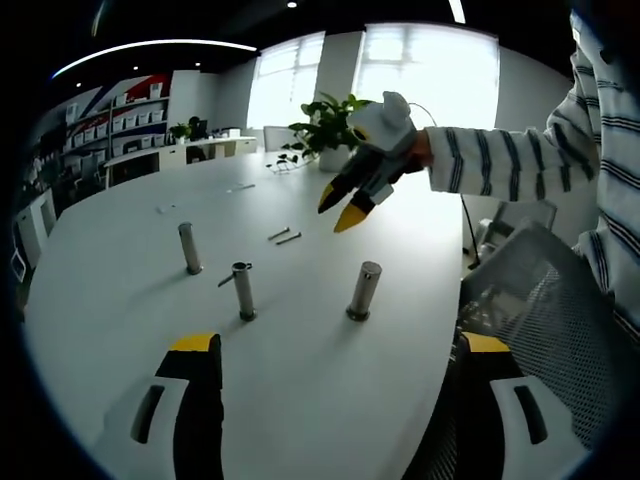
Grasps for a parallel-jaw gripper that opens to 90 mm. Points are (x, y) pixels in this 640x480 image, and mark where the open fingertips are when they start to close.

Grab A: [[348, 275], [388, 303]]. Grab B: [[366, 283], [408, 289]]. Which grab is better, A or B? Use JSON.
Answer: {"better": "A", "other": "finger_hits_object"}

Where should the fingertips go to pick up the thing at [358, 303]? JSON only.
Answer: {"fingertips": [[340, 287], [386, 294]]}

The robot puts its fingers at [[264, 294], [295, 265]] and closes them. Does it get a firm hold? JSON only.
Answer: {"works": false, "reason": "finger_hits_object"}

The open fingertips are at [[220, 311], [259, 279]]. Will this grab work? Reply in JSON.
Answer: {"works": true}

